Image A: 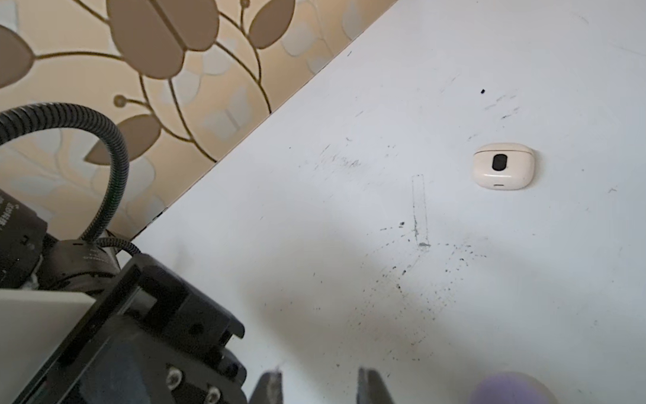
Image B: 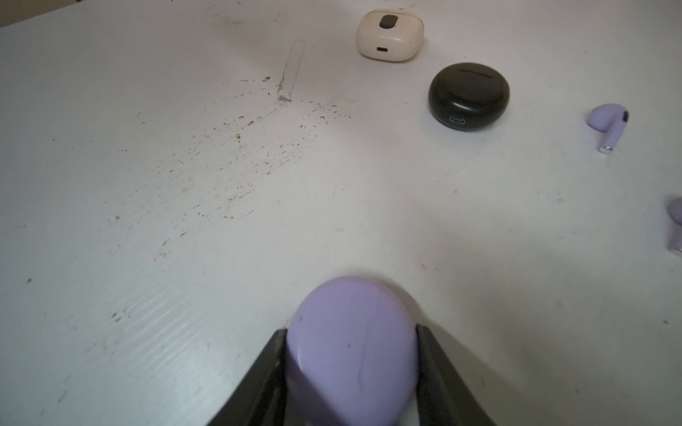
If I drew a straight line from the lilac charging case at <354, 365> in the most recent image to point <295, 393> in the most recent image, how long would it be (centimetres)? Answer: 2.4 cm
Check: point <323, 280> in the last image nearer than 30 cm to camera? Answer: yep
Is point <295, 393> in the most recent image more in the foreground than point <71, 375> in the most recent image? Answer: yep
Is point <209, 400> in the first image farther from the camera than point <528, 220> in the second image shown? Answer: yep
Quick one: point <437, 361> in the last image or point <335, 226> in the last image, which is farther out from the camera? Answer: point <335, 226> in the last image
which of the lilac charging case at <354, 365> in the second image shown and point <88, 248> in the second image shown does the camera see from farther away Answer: point <88, 248> in the second image shown
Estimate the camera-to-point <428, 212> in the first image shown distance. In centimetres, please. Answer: 39.8 cm
